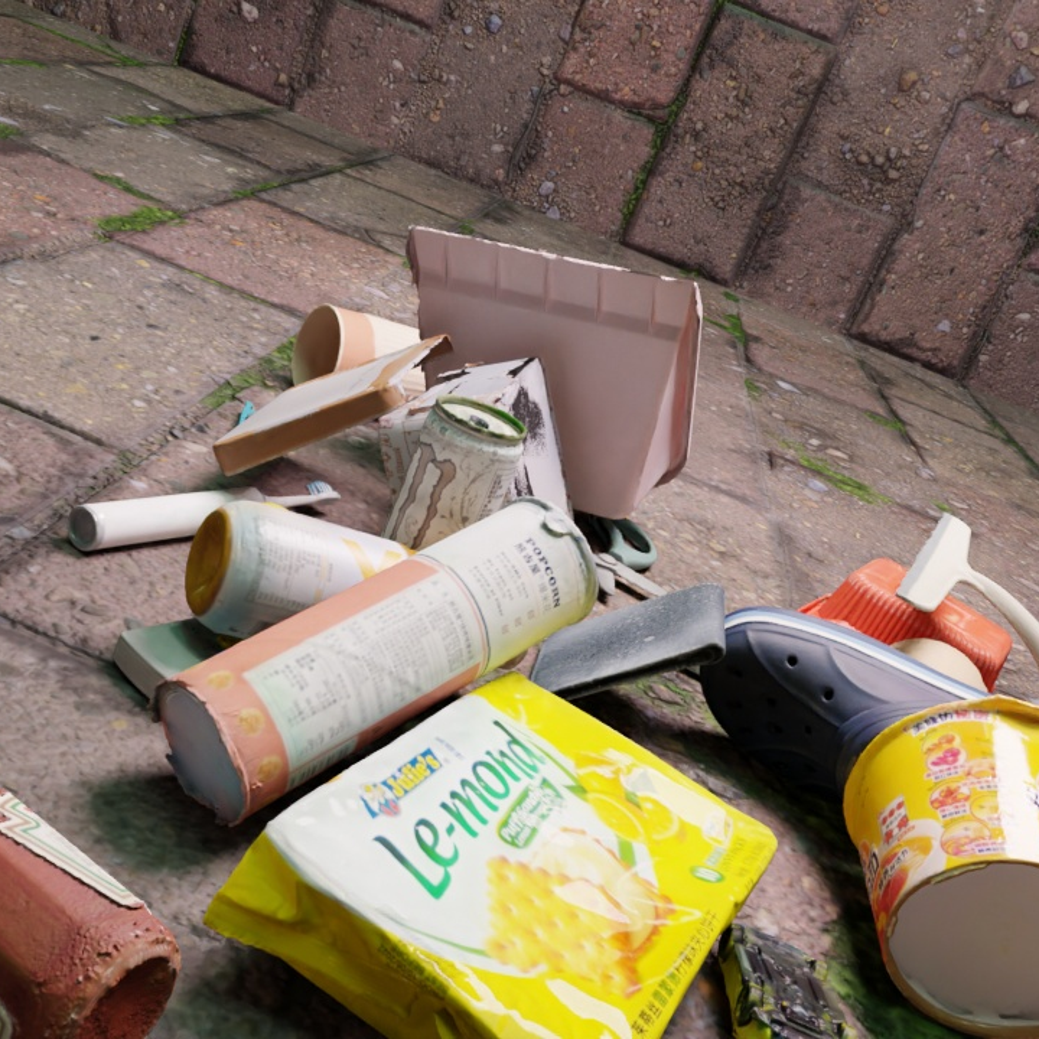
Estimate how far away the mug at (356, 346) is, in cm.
114.7
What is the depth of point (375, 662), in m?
0.58
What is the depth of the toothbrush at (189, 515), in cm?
82.7
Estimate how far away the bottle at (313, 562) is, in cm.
69.4
